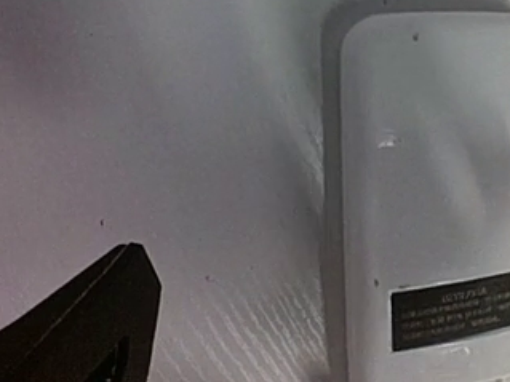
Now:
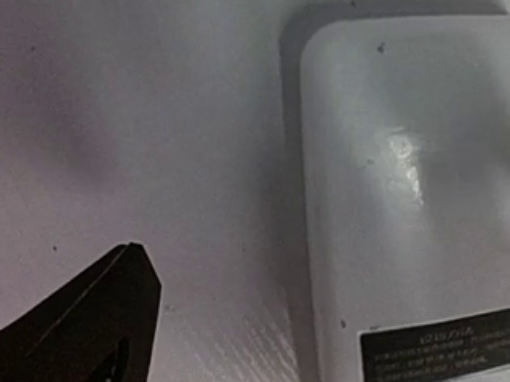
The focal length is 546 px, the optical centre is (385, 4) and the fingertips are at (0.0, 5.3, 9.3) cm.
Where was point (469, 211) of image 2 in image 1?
[485, 182]
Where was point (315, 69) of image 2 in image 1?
[357, 56]
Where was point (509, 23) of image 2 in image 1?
out of view
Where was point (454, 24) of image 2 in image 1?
[472, 19]
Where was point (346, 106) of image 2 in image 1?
[384, 88]
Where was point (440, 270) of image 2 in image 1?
[460, 234]
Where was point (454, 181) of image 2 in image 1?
[473, 155]
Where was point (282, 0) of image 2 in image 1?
out of view
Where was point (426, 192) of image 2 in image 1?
[449, 165]
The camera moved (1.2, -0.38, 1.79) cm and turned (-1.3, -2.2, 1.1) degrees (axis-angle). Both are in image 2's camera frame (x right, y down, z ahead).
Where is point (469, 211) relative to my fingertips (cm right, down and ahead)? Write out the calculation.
Match in image 1: (485, 182)
Lens distortion: too large to triangulate
Depth ≈ 10.6 cm
Right of the camera ≈ 1.7 cm
Down from the camera ≈ 4.3 cm
Offset = (right, down, depth) − fingertips = (1.7, 4.3, 10.6) − (0.0, 5.3, 9.3) = (1.7, -1.0, 1.3) cm
Between the fingers? no
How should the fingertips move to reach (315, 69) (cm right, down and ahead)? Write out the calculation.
Match in image 1: (357, 56)
Lens distortion: small
With the camera's turn undone = (357, 56) rotated by (1.3, 2.2, -1.1) degrees = (379, 44)
Shift in x = 379 − 315 = 64 px
Pixels from centre = 379 − 385 = -6 px
Depth = (focal length × move right − pixels from centre × move ahead) ÷ shift = (546 × 1.2 − (-6) × 1.79) ÷ 64 = (655.2 − (-10.74)) ÷ 64 = 665.94 ÷ 64 = 10.4 cm
Right of the camera = (x − centre x) × depth ÷ focal length = (315 − 385) × 10.4 ÷ 546 = -1.3 cm
Down from the camera = (y − centre y) × depth ÷ focal length = (69 − 4) × 10.4 ÷ 546 = 1.2 cm
Offset = (right, down, depth) − fingertips = (-1.3, 1.2, 10.4) − (0.0, 5.3, 9.3) = (-1.3, -4.1, 1.1) cm
Between the fingers? no
